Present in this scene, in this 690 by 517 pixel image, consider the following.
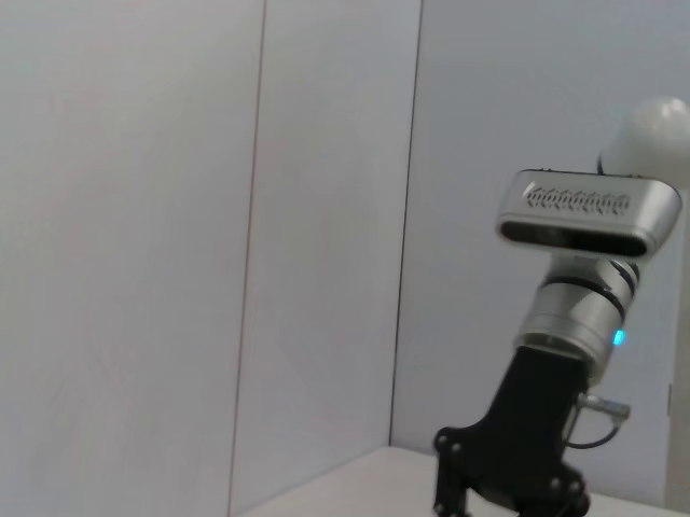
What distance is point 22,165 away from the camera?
0.466 m

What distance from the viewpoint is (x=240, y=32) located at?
66.4 centimetres

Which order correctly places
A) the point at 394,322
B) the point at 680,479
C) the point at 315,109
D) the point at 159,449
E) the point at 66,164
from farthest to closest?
1. the point at 680,479
2. the point at 394,322
3. the point at 315,109
4. the point at 159,449
5. the point at 66,164

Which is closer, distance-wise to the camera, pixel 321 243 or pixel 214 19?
pixel 214 19

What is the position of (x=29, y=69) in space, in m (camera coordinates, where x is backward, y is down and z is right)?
(-0.466, -0.135, -0.216)

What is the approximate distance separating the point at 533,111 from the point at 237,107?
0.507 m

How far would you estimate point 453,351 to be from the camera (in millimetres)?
1014

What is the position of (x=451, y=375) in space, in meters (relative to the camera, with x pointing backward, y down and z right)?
(-1.012, 0.176, 0.174)

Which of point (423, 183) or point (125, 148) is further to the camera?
point (423, 183)

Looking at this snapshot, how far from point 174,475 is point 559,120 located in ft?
2.352

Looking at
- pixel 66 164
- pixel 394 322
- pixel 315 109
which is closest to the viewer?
pixel 66 164

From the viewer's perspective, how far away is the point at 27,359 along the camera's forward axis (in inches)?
18.91

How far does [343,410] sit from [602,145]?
525 mm

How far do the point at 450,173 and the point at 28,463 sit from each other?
738mm

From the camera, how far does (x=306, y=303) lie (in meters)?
0.807

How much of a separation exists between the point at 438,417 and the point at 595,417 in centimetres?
22.5

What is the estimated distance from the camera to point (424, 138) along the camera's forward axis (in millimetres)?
1052

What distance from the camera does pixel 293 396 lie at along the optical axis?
79.6 cm

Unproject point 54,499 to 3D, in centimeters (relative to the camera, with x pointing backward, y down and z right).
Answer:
(-50.9, 18.3, -21.7)

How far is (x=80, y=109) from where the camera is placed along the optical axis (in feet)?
1.656

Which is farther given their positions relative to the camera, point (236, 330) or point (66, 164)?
point (236, 330)

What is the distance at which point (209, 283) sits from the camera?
0.647 meters

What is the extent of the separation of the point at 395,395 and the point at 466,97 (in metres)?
0.484
